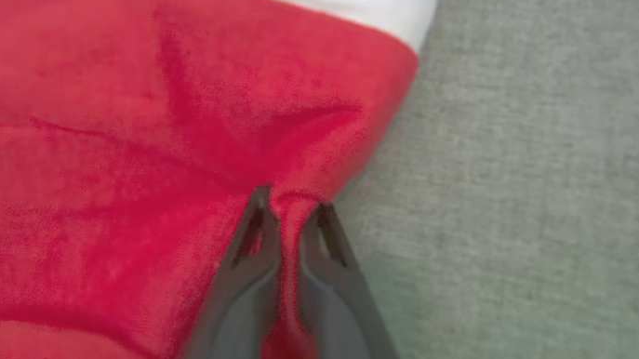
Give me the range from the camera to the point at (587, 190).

It's roughly 0.095 meters from the lens.

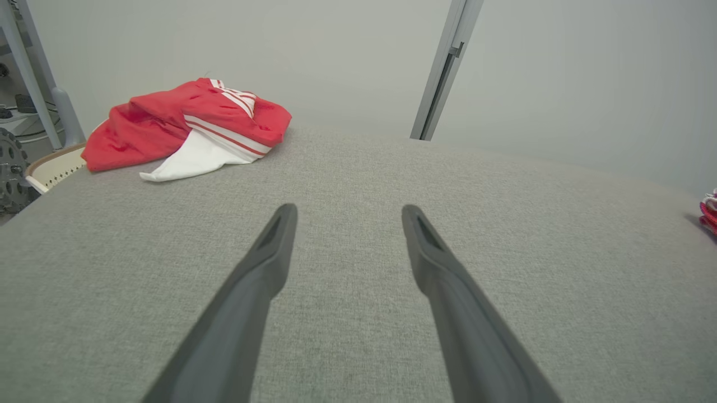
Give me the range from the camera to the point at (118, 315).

It's roughly 0.170 meters from the lens.

